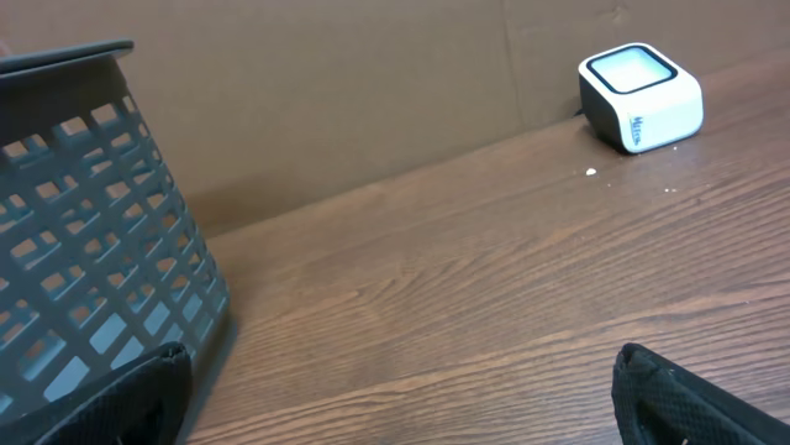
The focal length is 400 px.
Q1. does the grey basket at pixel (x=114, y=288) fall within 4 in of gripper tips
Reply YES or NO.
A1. NO

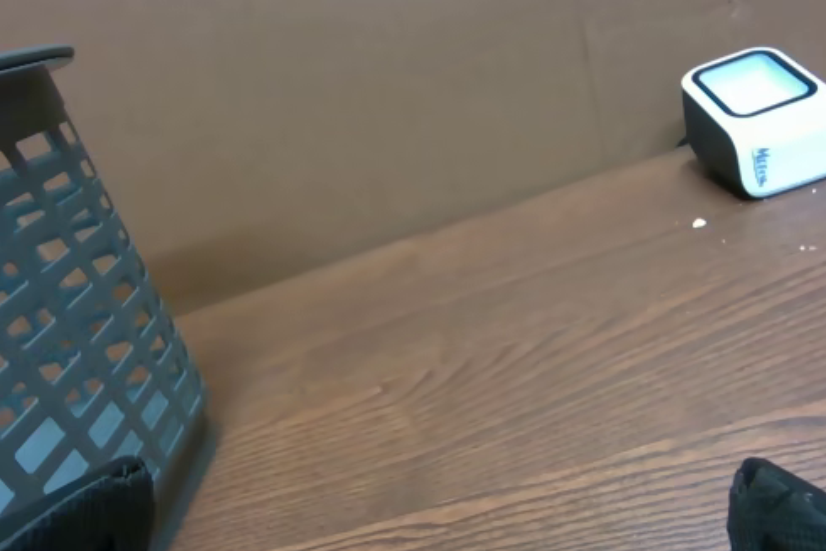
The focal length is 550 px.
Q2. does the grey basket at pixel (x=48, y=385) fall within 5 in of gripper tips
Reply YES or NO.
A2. NO

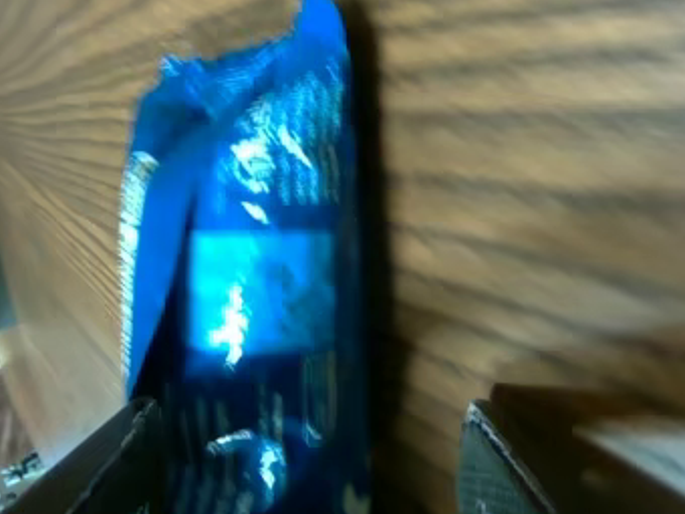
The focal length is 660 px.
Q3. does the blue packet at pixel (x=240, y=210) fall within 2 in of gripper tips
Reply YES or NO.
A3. YES

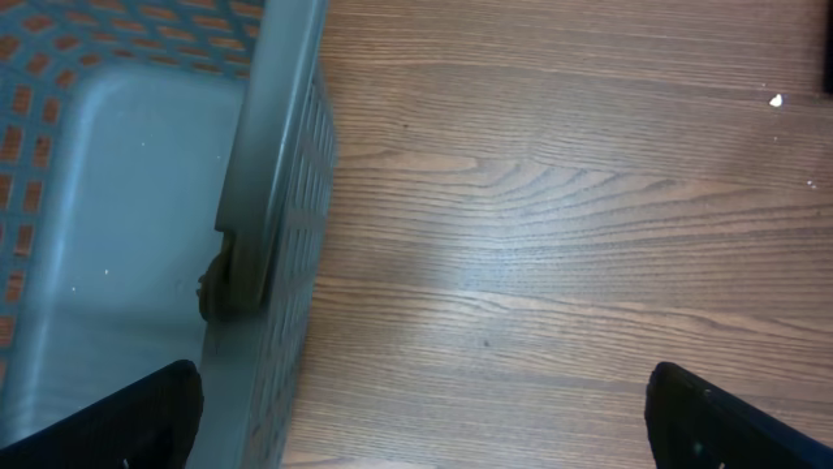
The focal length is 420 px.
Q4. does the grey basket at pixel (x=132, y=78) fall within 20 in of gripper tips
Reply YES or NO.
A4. YES

